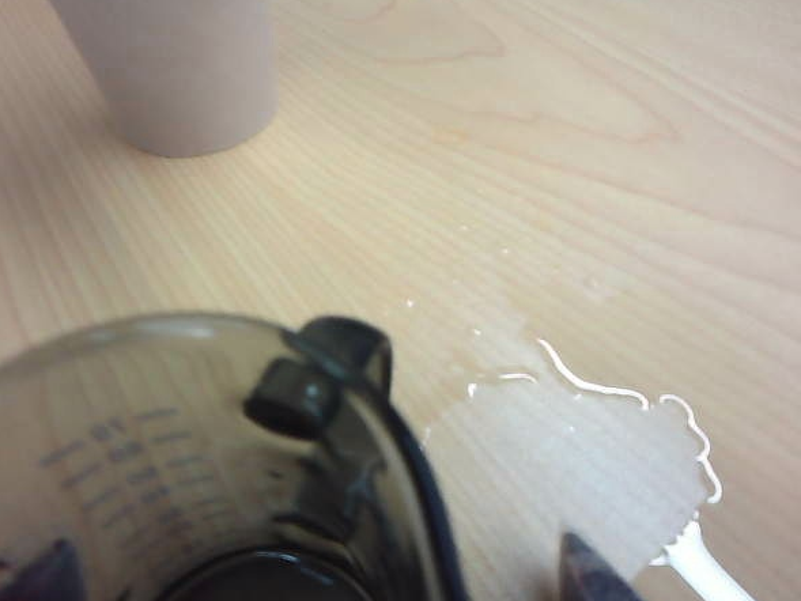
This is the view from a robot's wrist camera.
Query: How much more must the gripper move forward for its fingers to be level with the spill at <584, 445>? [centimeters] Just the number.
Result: 2.8
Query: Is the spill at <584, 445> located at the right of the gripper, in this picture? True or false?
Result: True.
